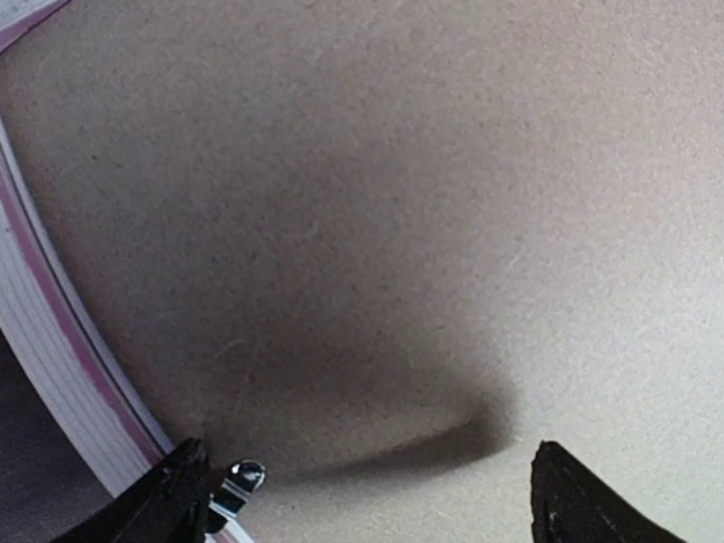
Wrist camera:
To aim at the board near x=437, y=167, must I shift up or down in what my camera sees?
Answer:
up
Identify whether the board near x=437, y=167 is left or right of the gripper in the image.
Answer:
right
I need the approach-axis distance from the fingertips to the board near x=437, y=167. (Unit: inches) Just the number.
Answer:
1.0
